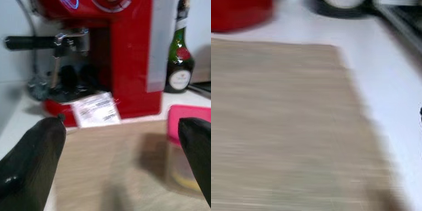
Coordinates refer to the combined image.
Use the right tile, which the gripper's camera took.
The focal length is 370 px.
Let me know the depth of the spot at (300,83).
[A] 155 mm [B] 253 mm
Answer: B
Which of these two is further from the camera: the spot at (396,6), the spot at (281,204)?
[A] the spot at (281,204) [B] the spot at (396,6)
Answer: B
Tell me how far into the scene the spot at (338,2) sits, measured from the camera.
[A] 464 mm [B] 961 mm
Answer: A
Depth to the spot at (331,203), please.
[A] 142 mm [B] 88 mm [C] 55 mm
Answer: A
Find the distance between the spot at (252,15) and the camera.
[A] 202 mm [B] 394 mm
Answer: B
I need to know: is the spot at (392,130) over 300 mm from the camera?
[A] No [B] Yes
Answer: A
Compute the norm of the vector from the spot at (392,130) to the spot at (300,83).
[A] 241 mm [B] 42 mm [C] 75 mm [D] 135 mm
Answer: C
